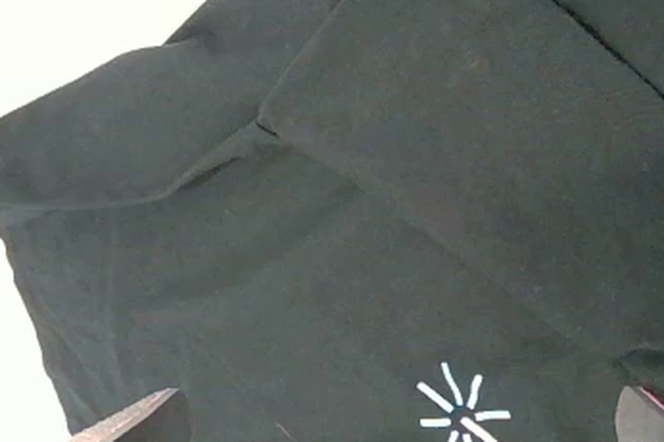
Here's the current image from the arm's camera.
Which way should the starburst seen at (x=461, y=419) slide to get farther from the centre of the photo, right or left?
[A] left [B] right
[B]
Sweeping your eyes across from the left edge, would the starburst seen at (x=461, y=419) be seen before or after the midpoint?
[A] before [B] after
[B]
